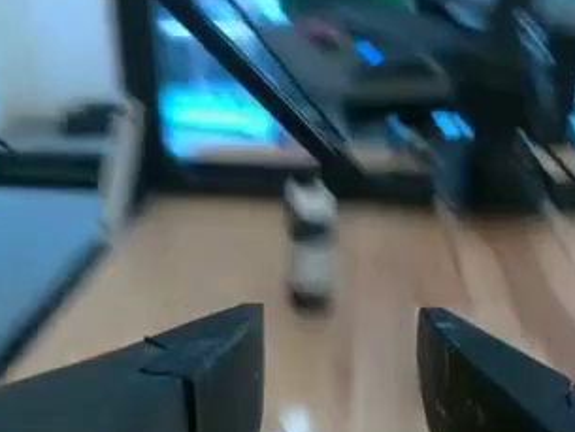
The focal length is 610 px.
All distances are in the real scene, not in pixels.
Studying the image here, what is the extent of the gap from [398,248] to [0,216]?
7.425 ft

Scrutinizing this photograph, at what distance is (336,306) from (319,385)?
93mm

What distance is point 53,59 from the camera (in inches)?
127.64

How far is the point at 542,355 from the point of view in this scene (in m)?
0.421

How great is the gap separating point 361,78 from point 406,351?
51.7cm

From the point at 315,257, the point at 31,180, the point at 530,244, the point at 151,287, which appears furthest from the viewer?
the point at 31,180

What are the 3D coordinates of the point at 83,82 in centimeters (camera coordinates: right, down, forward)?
(-109.1, -71.5, 328.6)

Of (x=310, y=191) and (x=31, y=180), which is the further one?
(x=31, y=180)

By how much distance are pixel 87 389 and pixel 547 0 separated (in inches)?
23.17

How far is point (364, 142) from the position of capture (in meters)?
0.826

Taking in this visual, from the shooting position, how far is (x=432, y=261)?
1.762ft

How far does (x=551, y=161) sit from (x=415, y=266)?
0.263 meters

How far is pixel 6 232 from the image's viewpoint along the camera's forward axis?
2.306m

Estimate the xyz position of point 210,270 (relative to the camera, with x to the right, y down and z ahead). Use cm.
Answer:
(-6.6, 4.7, 52.6)

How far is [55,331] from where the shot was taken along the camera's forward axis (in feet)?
1.474

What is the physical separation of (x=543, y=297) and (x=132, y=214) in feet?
1.297

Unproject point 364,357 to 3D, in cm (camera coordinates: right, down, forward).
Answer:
(5.3, 9.7, 42.0)

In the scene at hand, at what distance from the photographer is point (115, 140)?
1.995 ft

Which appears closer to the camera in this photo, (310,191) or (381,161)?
(310,191)

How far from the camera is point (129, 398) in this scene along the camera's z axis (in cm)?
6.0

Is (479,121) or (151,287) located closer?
(151,287)

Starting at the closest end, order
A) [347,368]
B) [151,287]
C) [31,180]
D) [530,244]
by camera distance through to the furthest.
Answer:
[347,368], [151,287], [530,244], [31,180]

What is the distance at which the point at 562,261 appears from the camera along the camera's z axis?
535 mm
